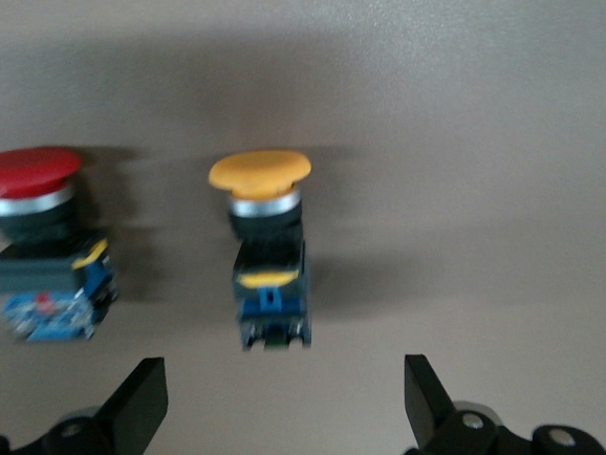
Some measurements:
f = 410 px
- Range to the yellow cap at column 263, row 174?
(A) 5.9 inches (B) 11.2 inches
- A
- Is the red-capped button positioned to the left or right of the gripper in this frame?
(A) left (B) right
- A
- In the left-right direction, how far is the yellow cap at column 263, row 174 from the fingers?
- 0.3 inches to the left
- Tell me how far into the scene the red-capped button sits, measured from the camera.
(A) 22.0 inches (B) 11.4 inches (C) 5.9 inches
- C
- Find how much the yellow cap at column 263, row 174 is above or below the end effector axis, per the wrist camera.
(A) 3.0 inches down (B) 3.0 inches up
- B
